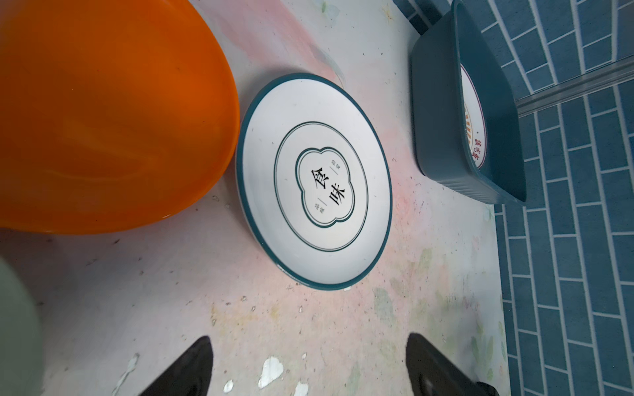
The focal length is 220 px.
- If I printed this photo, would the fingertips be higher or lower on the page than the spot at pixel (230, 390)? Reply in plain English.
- In the photo, the fingertips appear higher than the spot at pixel (230, 390).
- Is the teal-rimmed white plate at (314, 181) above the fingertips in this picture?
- Yes.
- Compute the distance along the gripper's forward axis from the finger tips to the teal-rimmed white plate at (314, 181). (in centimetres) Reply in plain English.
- 13.9 centimetres in the pointing direction.
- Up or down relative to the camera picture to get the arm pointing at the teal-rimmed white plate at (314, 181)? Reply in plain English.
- Up.
